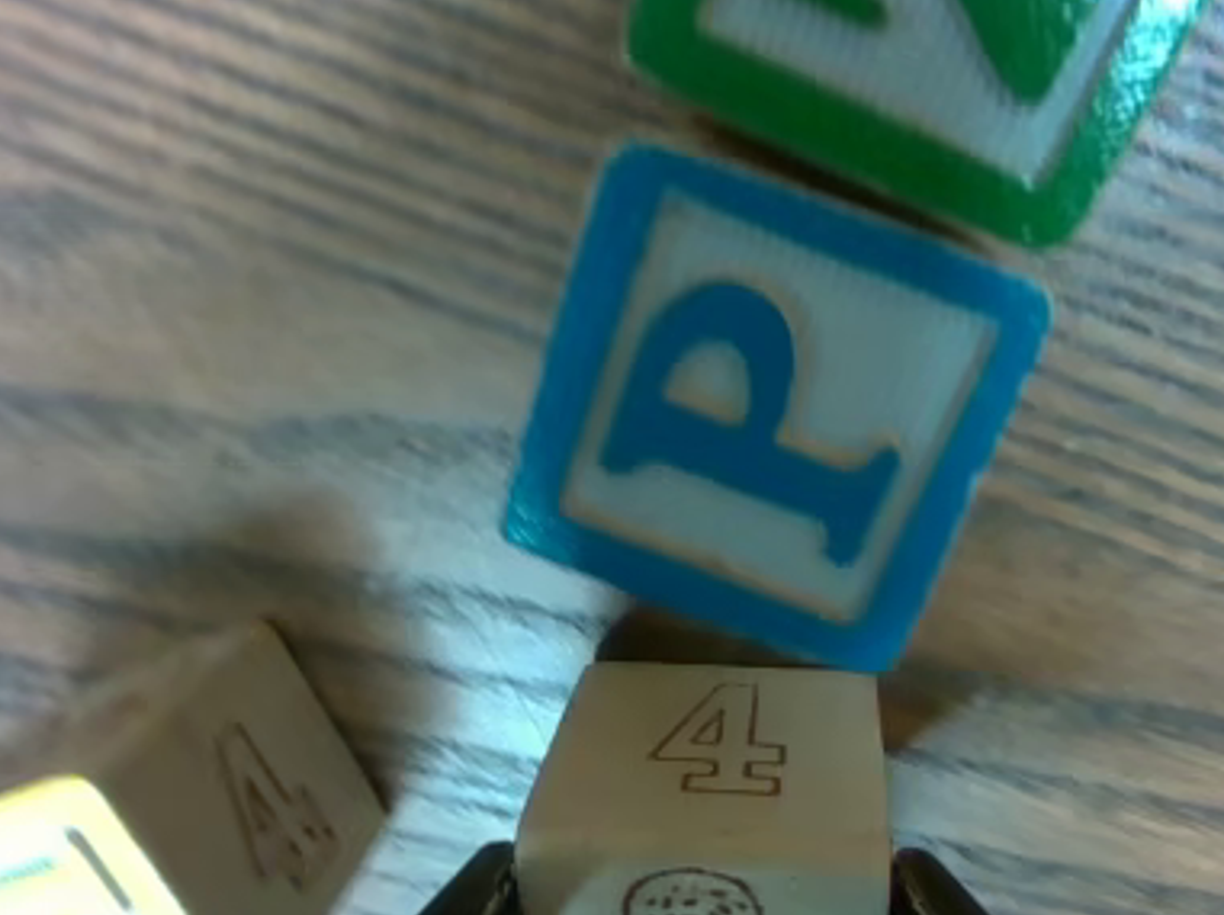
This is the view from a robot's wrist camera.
Prompt: Tell me if the blue-lettered block at <795, 351> would slide into a 0.71 in opening without touching the sides. (yes/no)
Response: no

Prompt: The blue-lettered block at <795, 351> — depth, in inches?
Response: ~3 in

Prompt: Where along the depth axis is the whitish block at <701, 868>, counting from the camera, in inches?
Response: ~3 in

